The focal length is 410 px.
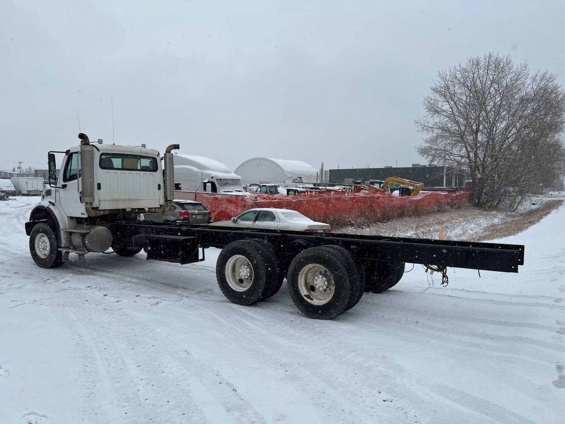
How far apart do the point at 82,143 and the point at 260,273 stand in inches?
194

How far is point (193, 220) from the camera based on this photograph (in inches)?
512

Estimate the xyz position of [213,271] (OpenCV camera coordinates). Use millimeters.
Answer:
(-1604, 1379, 9414)

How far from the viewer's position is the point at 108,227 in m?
9.12

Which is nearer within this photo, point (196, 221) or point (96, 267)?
point (96, 267)

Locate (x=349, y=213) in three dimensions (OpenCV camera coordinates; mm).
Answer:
(2965, 73, 18047)

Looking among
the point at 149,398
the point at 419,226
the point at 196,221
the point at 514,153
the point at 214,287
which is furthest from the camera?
the point at 514,153

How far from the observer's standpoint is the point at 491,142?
34625 mm

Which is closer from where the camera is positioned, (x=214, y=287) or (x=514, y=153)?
(x=214, y=287)

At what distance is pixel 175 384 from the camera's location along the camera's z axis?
3.84 meters

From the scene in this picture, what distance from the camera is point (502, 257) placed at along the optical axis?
496 centimetres

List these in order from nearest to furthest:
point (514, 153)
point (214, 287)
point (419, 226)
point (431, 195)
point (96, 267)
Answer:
point (214, 287) → point (96, 267) → point (419, 226) → point (431, 195) → point (514, 153)

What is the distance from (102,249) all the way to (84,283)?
1.01 meters

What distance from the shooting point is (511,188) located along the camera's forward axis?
35.2m

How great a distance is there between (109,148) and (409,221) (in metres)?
15.5

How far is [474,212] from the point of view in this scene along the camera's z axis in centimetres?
2986

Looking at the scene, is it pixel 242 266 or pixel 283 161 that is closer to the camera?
pixel 242 266

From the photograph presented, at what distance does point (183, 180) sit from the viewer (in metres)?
26.9

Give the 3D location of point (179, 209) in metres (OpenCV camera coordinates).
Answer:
(-3.46, -0.10, 13.65)

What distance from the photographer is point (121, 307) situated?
633 centimetres

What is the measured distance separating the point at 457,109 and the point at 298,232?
1322 inches

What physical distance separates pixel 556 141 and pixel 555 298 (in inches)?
1604

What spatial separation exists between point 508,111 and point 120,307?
119 feet
